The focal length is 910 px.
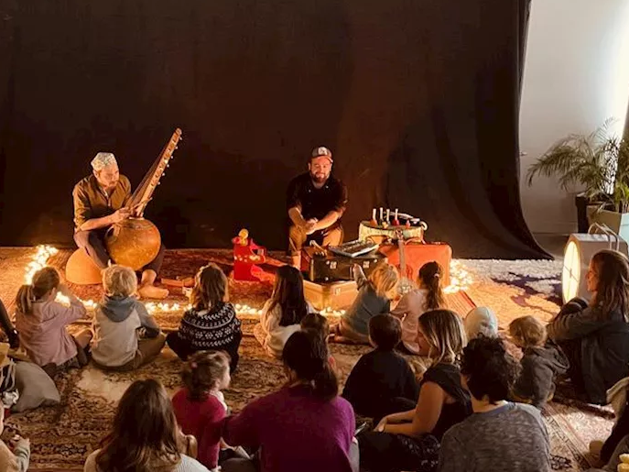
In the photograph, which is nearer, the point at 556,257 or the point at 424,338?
the point at 424,338

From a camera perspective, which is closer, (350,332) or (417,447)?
(417,447)

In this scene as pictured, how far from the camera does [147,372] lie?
16.2ft

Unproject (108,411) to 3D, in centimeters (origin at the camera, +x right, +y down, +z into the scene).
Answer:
(-102, 87, 442)

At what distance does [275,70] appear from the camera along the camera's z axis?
7802 mm

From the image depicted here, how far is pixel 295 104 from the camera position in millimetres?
7879

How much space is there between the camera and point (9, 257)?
23.9 feet

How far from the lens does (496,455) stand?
2.95m

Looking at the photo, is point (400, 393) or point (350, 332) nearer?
point (400, 393)

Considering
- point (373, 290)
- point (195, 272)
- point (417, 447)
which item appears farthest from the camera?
point (195, 272)

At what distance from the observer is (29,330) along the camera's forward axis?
461 cm

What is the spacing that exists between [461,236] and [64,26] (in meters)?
3.81

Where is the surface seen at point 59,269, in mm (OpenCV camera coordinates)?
(-1986, 261, 6956)

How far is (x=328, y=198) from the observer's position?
683 cm

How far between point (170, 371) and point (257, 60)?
3.59 m

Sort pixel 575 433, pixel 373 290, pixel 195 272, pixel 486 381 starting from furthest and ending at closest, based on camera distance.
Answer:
pixel 195 272 > pixel 373 290 > pixel 575 433 > pixel 486 381

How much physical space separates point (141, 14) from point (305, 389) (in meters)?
5.26

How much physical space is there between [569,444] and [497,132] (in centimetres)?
406

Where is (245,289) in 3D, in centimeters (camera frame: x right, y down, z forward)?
(-50, 38, 658)

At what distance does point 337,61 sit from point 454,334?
4.25 meters

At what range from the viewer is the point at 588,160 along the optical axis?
26.6ft

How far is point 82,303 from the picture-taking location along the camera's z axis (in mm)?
5747

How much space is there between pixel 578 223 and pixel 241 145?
10.2 ft
